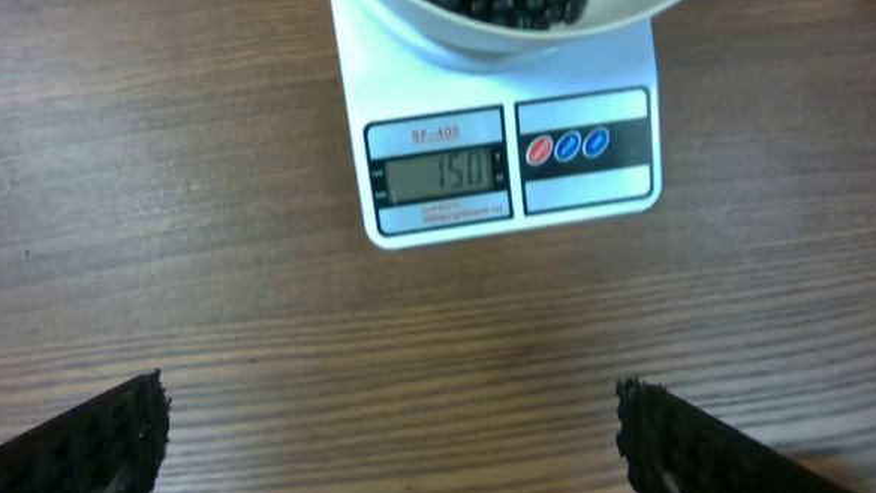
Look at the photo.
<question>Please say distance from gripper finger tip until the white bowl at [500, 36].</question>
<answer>0.115 m</answer>
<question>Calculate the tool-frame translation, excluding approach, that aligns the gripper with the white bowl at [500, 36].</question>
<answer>right: 0.031 m, up: 0.061 m</answer>
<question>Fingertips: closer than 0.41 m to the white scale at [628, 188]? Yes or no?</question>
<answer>yes</answer>
